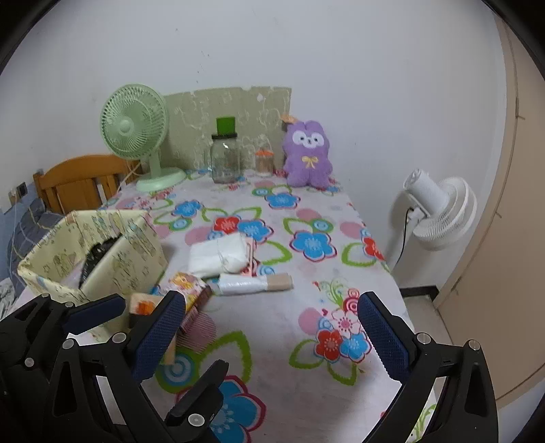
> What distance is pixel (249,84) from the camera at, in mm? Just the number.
525
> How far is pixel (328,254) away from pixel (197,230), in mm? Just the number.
239
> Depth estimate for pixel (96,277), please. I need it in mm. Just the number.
145
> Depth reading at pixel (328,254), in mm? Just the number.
330
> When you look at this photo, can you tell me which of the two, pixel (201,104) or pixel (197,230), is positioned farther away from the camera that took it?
pixel (201,104)
